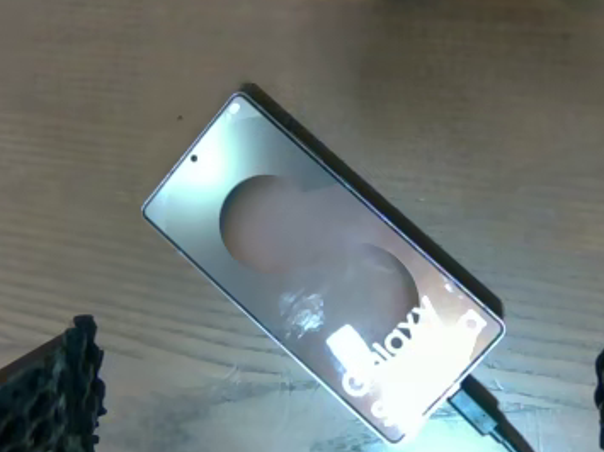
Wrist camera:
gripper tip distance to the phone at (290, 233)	160 mm
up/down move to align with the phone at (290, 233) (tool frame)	64 mm down
